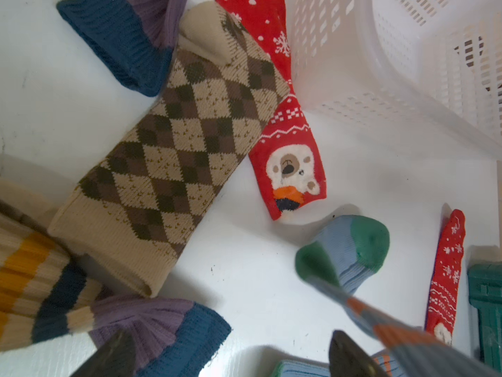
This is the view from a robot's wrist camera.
[INFO] Up or down in image to aim the gripper at the red sock at pixel (284, 156): up
[INFO] jaw tips to the red sock at pixel (284, 156) forward along the tool axis: 16.1 centimetres
[INFO] fingertip-to-red sock at pixel (284, 156) lateral offset: 5.2 centimetres to the right
